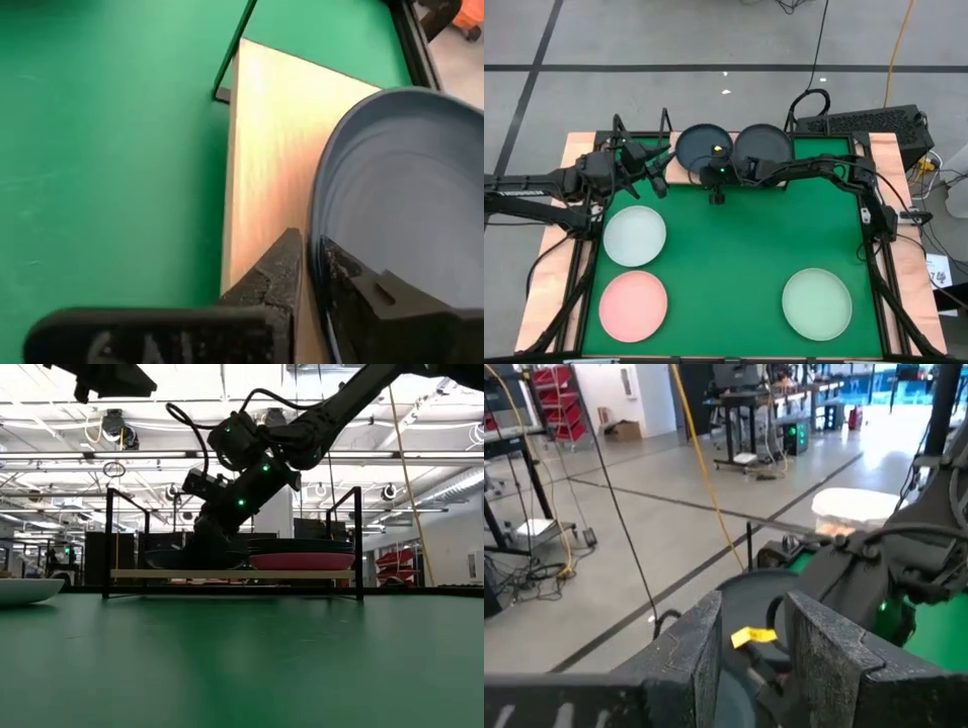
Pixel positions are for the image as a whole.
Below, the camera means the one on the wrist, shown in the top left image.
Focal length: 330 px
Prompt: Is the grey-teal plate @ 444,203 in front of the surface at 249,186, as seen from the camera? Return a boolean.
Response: False

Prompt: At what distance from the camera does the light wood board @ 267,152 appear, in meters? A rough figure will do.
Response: Close to 0.15 m.

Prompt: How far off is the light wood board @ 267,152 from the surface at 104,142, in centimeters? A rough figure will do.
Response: Close to 8 cm.

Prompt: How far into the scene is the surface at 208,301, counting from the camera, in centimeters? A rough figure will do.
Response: It's 15 cm away.

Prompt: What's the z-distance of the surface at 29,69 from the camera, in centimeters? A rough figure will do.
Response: The surface at 29,69 sits about 17 cm away.

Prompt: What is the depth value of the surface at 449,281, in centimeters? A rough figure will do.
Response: 14 cm, roughly.

